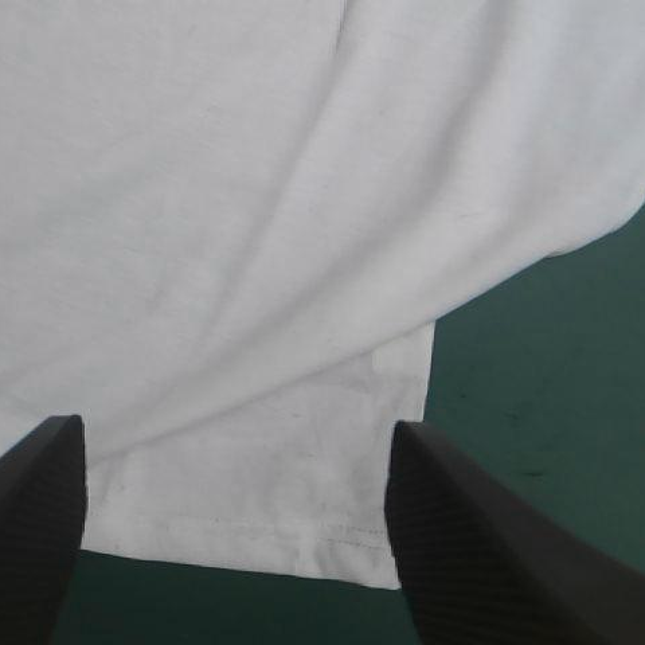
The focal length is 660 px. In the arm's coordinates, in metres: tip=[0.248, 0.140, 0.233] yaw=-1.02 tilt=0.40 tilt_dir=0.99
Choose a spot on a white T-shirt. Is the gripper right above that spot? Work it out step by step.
White T-shirt: at (191, 225)
Spot straight below the gripper: (295, 373)
Error right in the image ≈ -0.044 m
Error up in the image ≈ 0.059 m
Image right, in the arm's axes = (cos(yaw), sin(yaw)) = (cos(-1.02), sin(-1.02)) = (0.523, -0.852)
Image up, in the arm's axes = (-sin(yaw), cos(yaw)) = (0.852, 0.523)
Move = error right · image right + error up · image up = -0.044 · (0.523, -0.852) + 0.059 · (0.852, 0.523) = (0.027, 0.068) m
Target = tip + move = (0.248, 0.140) + (0.027, 0.068) = (0.275, 0.208) m
Length of the move = √(0.027² + 0.068²) = 0.073 m
Lined up (within 0.02 m)? 0.073 ≥ 0.02, so no
